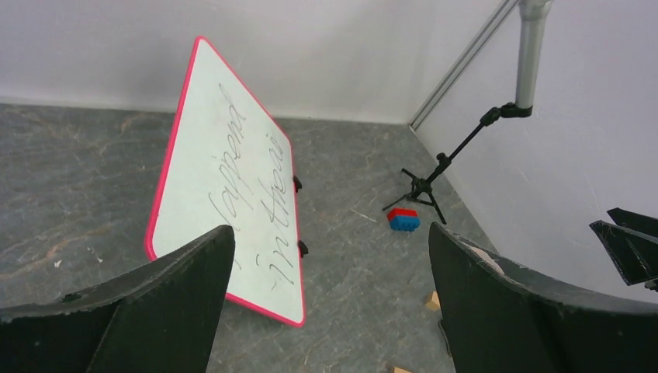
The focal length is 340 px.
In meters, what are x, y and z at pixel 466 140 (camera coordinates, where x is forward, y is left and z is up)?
(0.718, -0.284, 0.102)

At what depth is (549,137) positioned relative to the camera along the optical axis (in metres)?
0.811

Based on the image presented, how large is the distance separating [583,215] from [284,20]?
79.1 cm

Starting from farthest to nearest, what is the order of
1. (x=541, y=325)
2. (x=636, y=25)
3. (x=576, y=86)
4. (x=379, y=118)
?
(x=379, y=118) → (x=576, y=86) → (x=636, y=25) → (x=541, y=325)

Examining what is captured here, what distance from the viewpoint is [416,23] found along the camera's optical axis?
824 millimetres

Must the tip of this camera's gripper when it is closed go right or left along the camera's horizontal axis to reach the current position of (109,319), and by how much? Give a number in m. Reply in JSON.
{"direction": "left", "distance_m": 0.043}

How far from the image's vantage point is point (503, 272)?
9.0 centimetres

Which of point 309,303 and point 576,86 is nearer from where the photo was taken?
point 309,303

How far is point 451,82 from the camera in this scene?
1.018 m

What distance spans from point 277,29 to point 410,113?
0.557 m

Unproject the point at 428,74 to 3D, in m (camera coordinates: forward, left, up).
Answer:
(0.994, -0.280, 0.335)

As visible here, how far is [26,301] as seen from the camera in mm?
417

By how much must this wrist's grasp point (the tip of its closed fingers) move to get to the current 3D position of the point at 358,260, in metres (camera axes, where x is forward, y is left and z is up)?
(0.526, -0.050, -0.128)

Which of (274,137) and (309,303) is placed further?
(274,137)

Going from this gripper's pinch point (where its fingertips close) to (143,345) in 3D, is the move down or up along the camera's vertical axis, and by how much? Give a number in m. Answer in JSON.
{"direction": "down", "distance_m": 0.018}

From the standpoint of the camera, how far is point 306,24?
710 millimetres

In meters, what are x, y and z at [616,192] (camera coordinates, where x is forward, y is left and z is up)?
(0.712, -0.605, -0.010)

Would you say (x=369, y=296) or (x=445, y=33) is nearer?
(x=369, y=296)

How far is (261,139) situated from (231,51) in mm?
217

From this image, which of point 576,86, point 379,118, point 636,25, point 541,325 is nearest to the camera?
point 541,325

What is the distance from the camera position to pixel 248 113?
61.5cm

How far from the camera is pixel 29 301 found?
1.369ft

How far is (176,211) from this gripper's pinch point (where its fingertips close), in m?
0.264

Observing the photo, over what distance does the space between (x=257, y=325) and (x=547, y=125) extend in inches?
31.26

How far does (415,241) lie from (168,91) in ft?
2.082

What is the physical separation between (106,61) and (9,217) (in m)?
0.312

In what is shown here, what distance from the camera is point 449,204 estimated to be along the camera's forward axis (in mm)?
930
